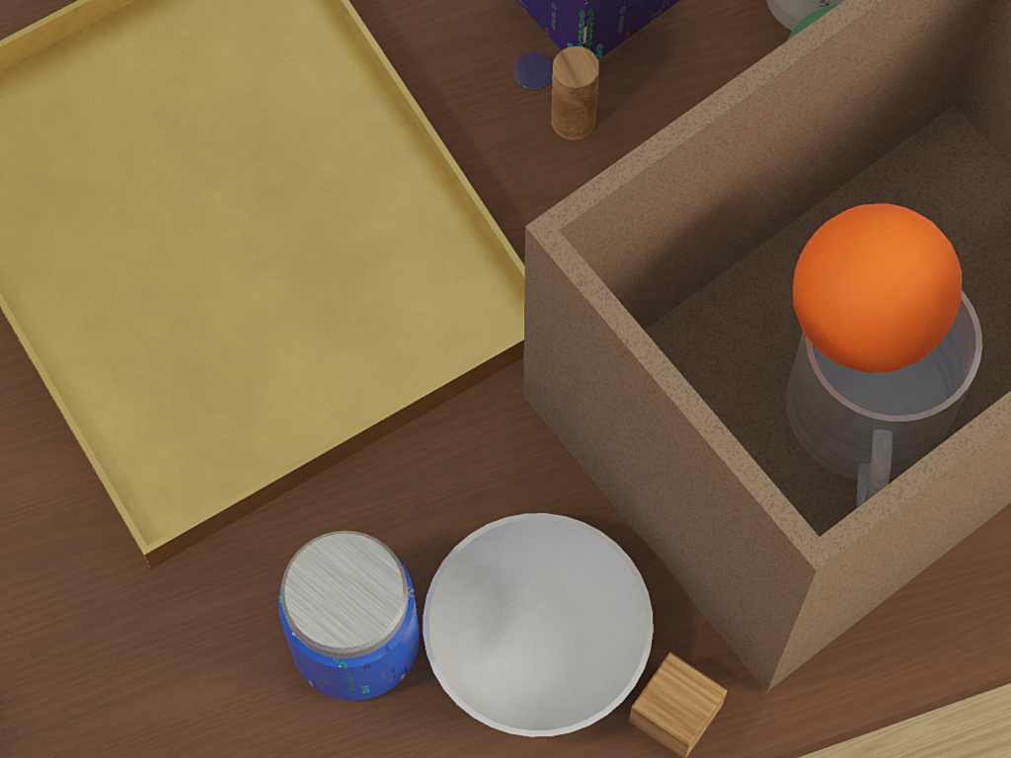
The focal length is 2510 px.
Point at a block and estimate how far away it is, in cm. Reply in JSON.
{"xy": [677, 705], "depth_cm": 122.6}
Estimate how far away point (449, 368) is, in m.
1.320
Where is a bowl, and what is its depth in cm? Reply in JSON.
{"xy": [537, 625], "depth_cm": 127.1}
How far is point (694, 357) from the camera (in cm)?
132.2
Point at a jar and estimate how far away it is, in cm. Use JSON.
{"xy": [349, 615], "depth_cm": 118.0}
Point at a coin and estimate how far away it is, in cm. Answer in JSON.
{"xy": [533, 71], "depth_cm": 138.2}
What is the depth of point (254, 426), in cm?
131.0
